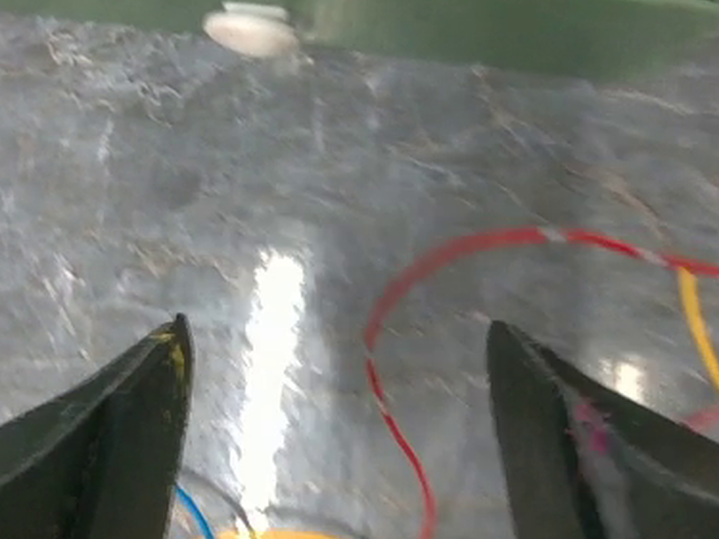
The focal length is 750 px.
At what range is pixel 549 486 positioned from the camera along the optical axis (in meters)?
0.109

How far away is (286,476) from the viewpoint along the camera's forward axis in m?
0.207

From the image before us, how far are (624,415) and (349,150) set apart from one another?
119mm

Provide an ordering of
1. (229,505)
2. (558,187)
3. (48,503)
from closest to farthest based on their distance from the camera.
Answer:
(48,503), (558,187), (229,505)

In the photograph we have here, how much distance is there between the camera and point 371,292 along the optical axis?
0.200m

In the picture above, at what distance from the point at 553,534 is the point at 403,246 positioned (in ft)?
0.331

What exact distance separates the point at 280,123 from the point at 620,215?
91mm

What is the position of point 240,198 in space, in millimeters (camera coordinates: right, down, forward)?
(-33, -20, 205)

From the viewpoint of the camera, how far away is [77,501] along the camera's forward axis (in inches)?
3.50

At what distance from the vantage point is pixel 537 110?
18.9 cm

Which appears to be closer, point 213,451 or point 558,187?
point 558,187

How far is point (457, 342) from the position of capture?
0.645 feet

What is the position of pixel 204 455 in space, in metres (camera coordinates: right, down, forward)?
(-0.043, 0.052, 0.211)

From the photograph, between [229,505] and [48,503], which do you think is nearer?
[48,503]

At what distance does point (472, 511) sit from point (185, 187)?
11.7cm

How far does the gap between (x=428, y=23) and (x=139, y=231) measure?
0.336ft

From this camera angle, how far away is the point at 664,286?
0.612 feet

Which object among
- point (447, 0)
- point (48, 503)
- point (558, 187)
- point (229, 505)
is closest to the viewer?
point (48, 503)

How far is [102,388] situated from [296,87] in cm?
11.5

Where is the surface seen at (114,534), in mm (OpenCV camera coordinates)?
(-33, 36, 102)

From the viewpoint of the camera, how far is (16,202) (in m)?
0.218

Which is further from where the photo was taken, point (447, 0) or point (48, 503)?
point (447, 0)

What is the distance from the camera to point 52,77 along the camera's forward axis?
0.213 m
